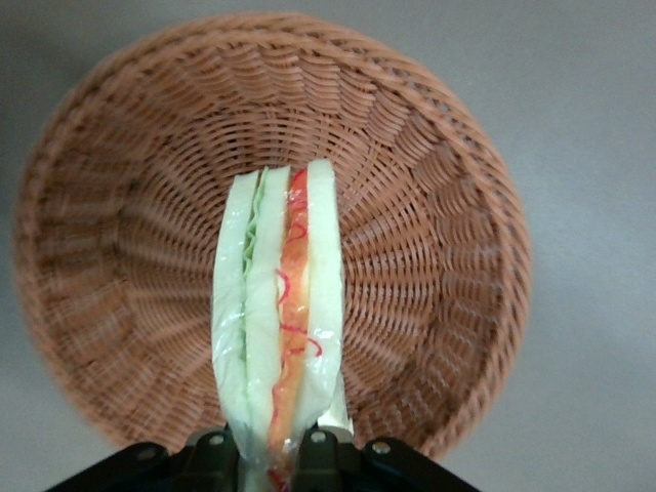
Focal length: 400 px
### Between the sandwich seen at x=278, y=328 and the basket seen at x=431, y=205, how far is it?
(A) 0.015 meters
(B) 0.150 meters
(C) 0.033 meters
(D) 0.070 meters
(B)

### Between point x=453, y=205 and point x=181, y=444, what's the distance?
(A) 0.503 meters
(B) 0.238 meters
(B)

### Which is the more faraway one, the sandwich seen at x=278, y=328 or point x=181, y=444?
(A) the sandwich seen at x=278, y=328
(B) point x=181, y=444
(B)

### What's the as-the-crow-flies distance from point x=362, y=399 to point x=23, y=105?
(A) 0.184 meters
(B) 0.301 meters
(B)

### In three-dimensional space, how far apart are point x=299, y=108 and point x=28, y=320?
(A) 0.312 meters
(B) 0.208 meters
(B)

### From where this photo was taken, how far away is the basket seen at x=431, y=205?
(A) 0.246 meters
(B) 0.136 meters
(A)

